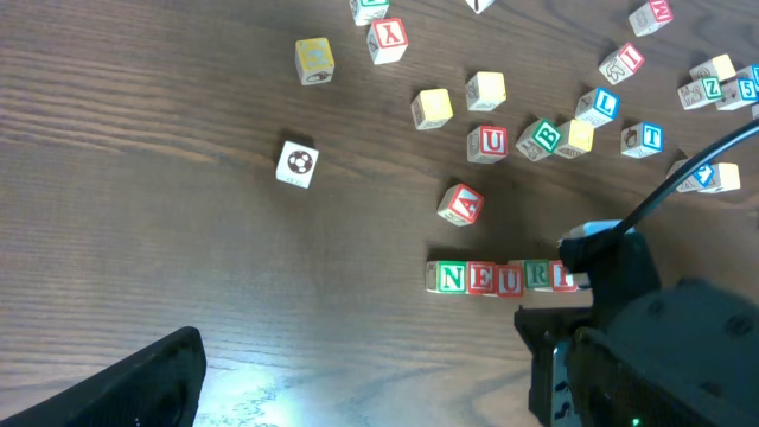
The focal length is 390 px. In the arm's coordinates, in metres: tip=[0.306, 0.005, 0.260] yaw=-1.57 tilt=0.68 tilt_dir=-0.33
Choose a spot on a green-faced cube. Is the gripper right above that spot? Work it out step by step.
Green-faced cube: pixel (539, 141)
Going straight down, the gripper lands at: (304, 301)
Gap right in the image ≈ 0.231 m
Gap up in the image ≈ 0.165 m
Image right, in the arm's axes = (cos(yaw), sin(yaw)) = (cos(-1.57), sin(-1.57)) = (0.001, -1.000)
Image up, in the arm's axes = (-sin(yaw), cos(yaw)) = (1.000, 0.001)
Move = gap right · image right + gap up · image up = 0.231 · (0.001, -1.000) + 0.165 · (1.000, 0.001) = (0.165, -0.231) m
Goal = tip + move = (0.306, 0.005) + (0.165, -0.231) = (0.471, -0.226) m
Length of the move = √(0.165² + (-0.231)²) = 0.284 m
Lined up (within 0.02 m)? 0.284 ≥ 0.02, so no
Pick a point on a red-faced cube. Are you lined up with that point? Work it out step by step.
Red-faced cube: pixel (489, 136)
Going straight down, the gripper lands at: (304, 301)
Gap right in the image ≈ 0.173 m
Gap up in the image ≈ 0.164 m
Image right, in the arm's axes = (cos(yaw), sin(yaw)) = (cos(-1.57), sin(-1.57)) = (0.001, -1.000)
Image up, in the arm's axes = (-sin(yaw), cos(yaw)) = (1.000, 0.001)
Move = gap right · image right + gap up · image up = 0.173 · (0.001, -1.000) + 0.164 · (1.000, 0.001) = (0.164, -0.173) m
Goal = tip + move = (0.306, 0.005) + (0.164, -0.173) = (0.470, -0.168) m
Length of the move = √(0.164² + (-0.173)²) = 0.238 m
Lined up (within 0.02 m)? 0.238 ≥ 0.02, so no
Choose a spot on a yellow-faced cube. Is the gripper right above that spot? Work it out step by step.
Yellow-faced cube: pixel (431, 106)
Going straight down, the gripper lands at: (304, 301)
Gap right in the image ≈ 0.111 m
Gap up in the image ≈ 0.188 m
Image right, in the arm's axes = (cos(yaw), sin(yaw)) = (cos(-1.57), sin(-1.57)) = (0.001, -1.000)
Image up, in the arm's axes = (-sin(yaw), cos(yaw)) = (1.000, 0.001)
Move = gap right · image right + gap up · image up = 0.111 · (0.001, -1.000) + 0.188 · (1.000, 0.001) = (0.188, -0.111) m
Goal = tip + move = (0.306, 0.005) + (0.188, -0.111) = (0.494, -0.106) m
Length of the move = √(0.188² + (-0.111)²) = 0.218 m
Lined up (within 0.02 m)? 0.218 ≥ 0.02, so no
